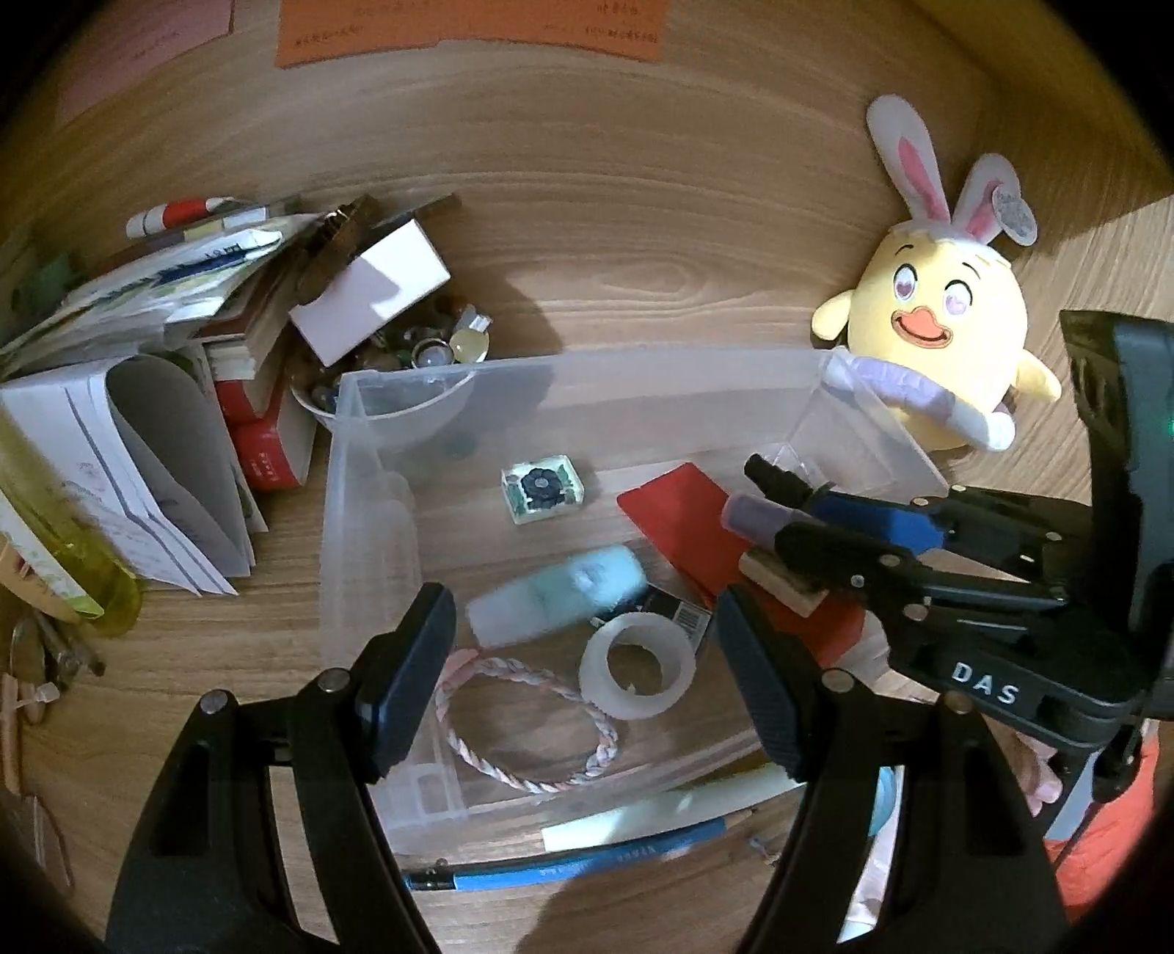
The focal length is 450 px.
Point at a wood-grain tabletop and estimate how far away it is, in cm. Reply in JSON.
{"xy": [661, 242], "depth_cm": 26.8}
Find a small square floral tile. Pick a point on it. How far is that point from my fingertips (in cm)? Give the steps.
Where the fingertips would meet: at (585, 592), depth ≈ 13.1 cm
Small square floral tile: at (541, 488), depth ≈ 21.3 cm
Ahead = object depth - fingertip depth = 21.3 - 13.1 = 8.2 cm
Right of the fingertips ≈ -2.1 cm
Down from the fingertips ≈ -2.8 cm
Straight-line distance = sqrt(ahead^2 + right^2 + down^2) = sqrt(8.2^2 + (-2.1)^2 + (-2.8)^2) = 8.9 cm
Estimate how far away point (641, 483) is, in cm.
24.3
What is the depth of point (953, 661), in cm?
7.6
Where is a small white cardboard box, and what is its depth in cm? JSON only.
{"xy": [371, 293], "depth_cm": 17.2}
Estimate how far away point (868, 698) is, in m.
0.06
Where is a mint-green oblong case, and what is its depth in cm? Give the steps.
Position in the image: (562, 595)
Opposite edges: (471, 630), (641, 564)
Apparent span = sqrt((641 - 471)^2 + (630 - 564)^2) = 182 px
Actual span ≈ 7.4 cm
Depth = focal length * actual span / apparent span = 450 * 7.4 / 182 = 18.3 cm
